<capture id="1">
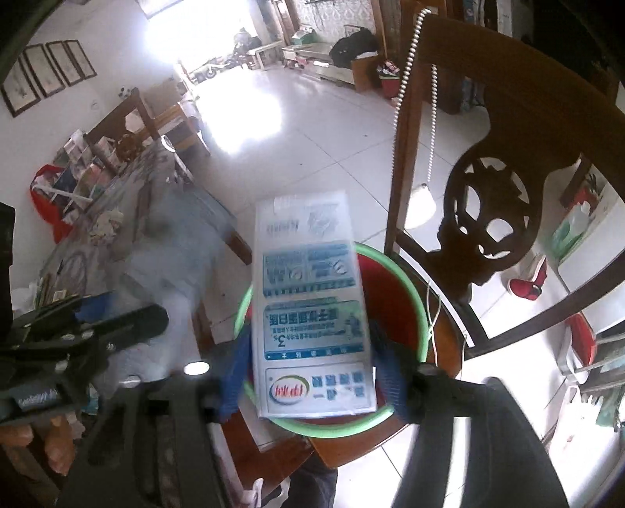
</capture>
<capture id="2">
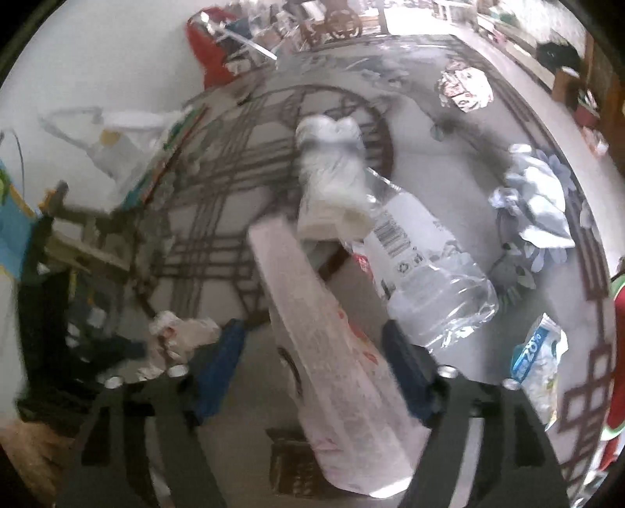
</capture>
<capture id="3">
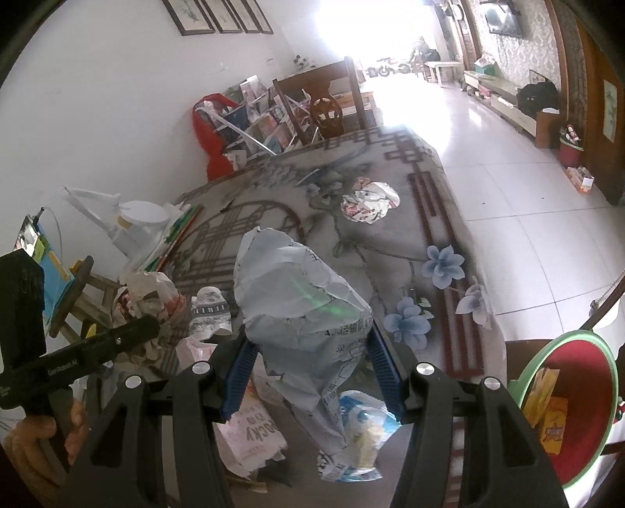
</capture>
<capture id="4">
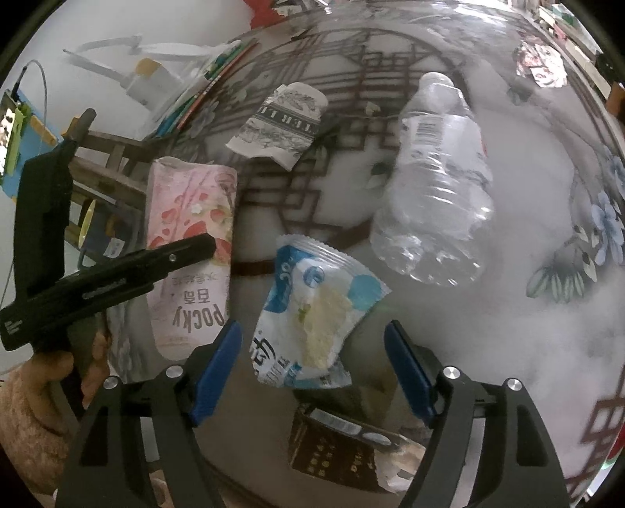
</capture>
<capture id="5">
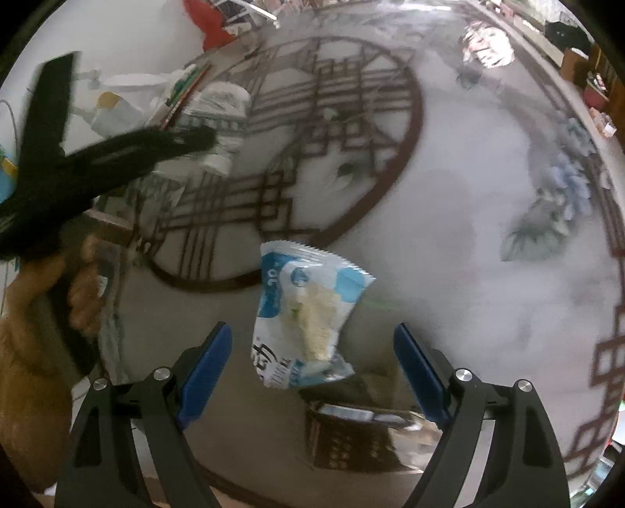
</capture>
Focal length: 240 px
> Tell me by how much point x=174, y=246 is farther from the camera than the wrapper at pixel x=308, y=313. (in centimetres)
10.4
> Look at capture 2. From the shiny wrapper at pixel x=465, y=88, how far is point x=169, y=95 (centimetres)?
90.2
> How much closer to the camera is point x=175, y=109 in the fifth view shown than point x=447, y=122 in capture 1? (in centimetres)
108.8
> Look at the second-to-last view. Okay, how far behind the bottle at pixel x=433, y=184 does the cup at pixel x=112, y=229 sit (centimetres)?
18.1
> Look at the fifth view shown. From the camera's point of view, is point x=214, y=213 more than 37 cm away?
No.
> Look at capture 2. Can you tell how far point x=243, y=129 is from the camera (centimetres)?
33.0
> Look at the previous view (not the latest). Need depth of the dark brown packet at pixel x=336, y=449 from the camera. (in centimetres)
11.3
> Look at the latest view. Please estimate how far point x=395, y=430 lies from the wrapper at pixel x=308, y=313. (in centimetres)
8.6
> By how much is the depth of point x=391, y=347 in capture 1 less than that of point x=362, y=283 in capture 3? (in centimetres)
20.7
